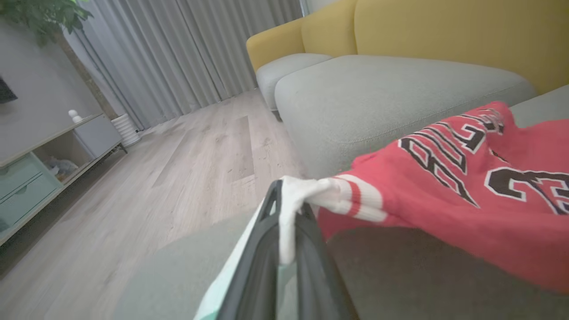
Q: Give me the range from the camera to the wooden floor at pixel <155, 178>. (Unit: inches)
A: 60.9
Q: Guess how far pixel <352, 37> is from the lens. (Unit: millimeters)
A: 1387
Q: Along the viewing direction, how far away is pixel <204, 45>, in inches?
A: 116.3
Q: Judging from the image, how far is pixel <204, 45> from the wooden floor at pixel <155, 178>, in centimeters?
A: 227.5
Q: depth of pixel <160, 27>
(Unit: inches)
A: 108.8
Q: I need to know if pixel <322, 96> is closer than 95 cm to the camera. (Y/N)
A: Y.
